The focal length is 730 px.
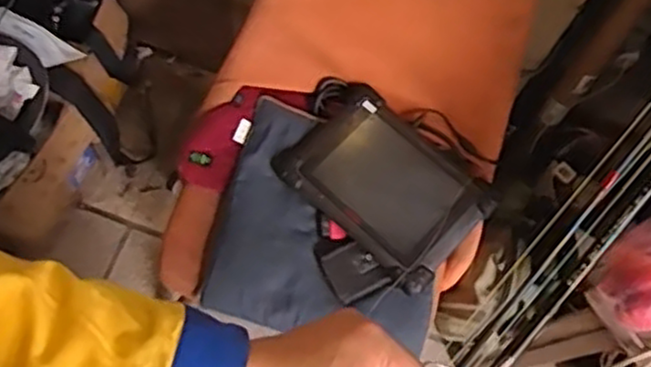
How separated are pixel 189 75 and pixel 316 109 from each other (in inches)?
27.38

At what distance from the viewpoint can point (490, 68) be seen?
3.750 ft

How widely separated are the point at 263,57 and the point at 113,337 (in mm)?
834

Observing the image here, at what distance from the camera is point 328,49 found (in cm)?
122.0

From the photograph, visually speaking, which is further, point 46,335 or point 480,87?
point 480,87

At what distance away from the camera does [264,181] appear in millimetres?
1228

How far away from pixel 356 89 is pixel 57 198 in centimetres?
65.2

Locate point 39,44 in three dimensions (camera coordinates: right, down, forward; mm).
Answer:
(-502, -243, 1229)

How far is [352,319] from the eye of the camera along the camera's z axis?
0.512 m

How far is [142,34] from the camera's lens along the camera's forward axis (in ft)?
5.717

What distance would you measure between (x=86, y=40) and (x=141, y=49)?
0.333 metres

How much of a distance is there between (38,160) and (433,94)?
74.5 cm

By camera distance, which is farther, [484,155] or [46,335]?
[484,155]

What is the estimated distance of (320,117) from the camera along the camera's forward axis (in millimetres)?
1251

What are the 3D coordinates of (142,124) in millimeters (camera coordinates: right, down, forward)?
(-441, -142, 1715)

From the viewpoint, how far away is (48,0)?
1.417 meters

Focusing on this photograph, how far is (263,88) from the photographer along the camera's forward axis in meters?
1.254

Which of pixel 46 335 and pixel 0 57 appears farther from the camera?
pixel 0 57

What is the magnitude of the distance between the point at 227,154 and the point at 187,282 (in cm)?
22.8

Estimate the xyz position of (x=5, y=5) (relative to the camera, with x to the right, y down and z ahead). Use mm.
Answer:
(-540, -300, 1174)

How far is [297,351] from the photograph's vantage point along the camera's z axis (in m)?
0.484
